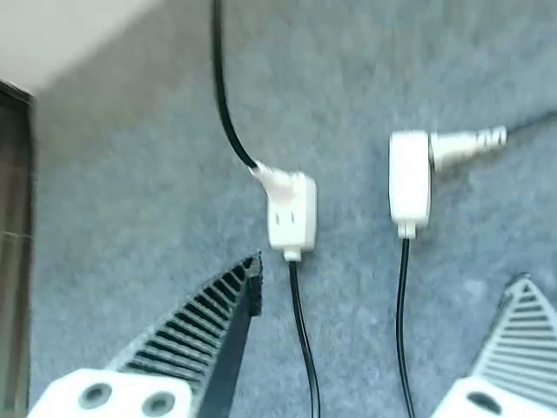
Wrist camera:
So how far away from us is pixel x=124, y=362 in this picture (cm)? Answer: About 8.4 cm.
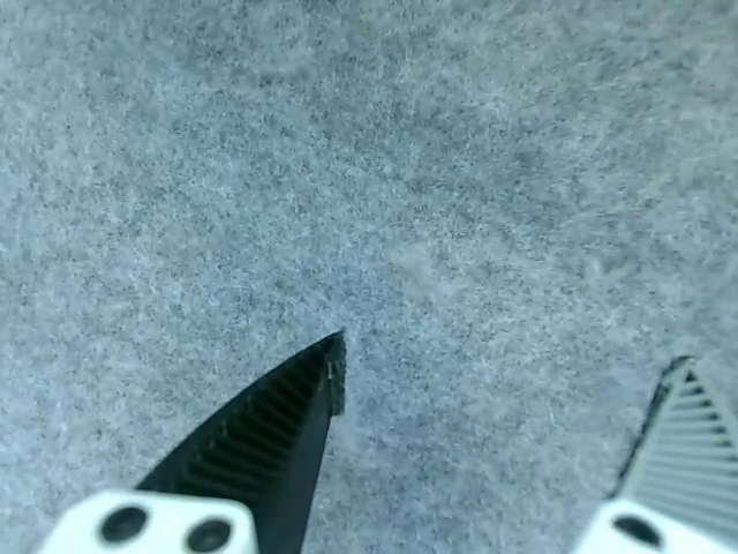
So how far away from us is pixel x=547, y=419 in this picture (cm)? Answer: About 16.3 cm.
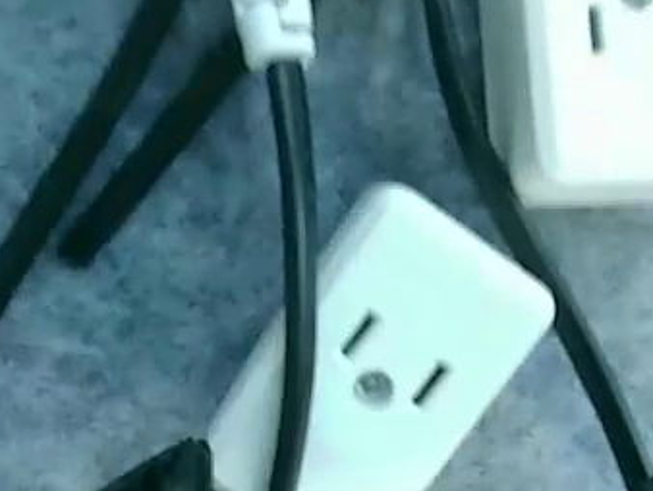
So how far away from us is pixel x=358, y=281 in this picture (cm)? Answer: About 13.2 cm.
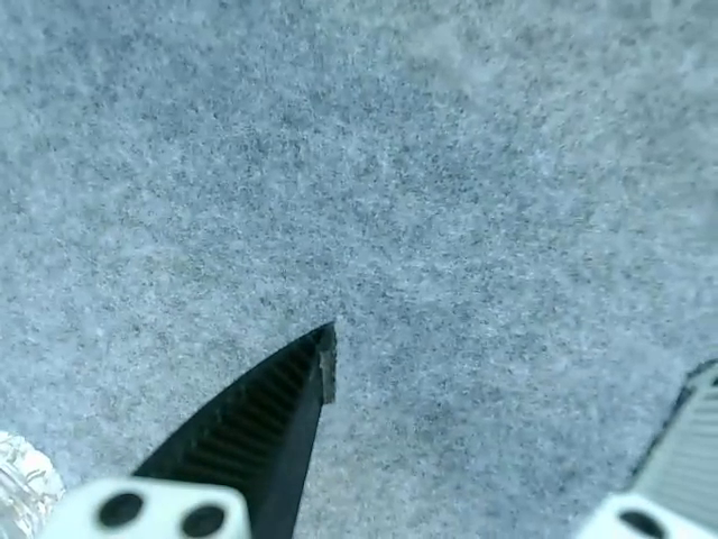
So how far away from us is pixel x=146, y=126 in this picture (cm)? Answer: About 15.4 cm.
